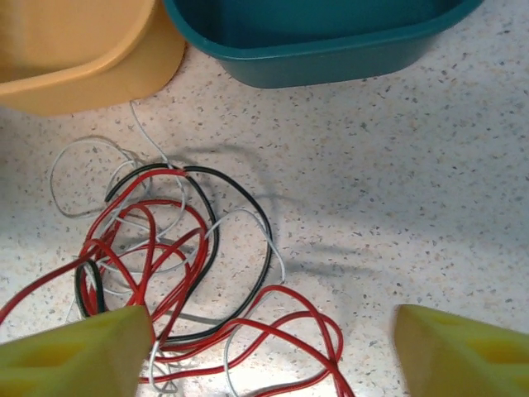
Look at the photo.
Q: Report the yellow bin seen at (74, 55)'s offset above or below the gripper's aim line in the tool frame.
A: 64 mm up
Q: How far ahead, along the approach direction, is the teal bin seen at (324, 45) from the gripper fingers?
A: about 93 mm
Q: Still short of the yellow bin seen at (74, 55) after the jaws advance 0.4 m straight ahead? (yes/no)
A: no
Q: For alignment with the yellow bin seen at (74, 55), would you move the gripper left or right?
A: left
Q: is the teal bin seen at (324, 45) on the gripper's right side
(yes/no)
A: yes
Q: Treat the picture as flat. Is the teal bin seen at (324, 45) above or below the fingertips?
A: above
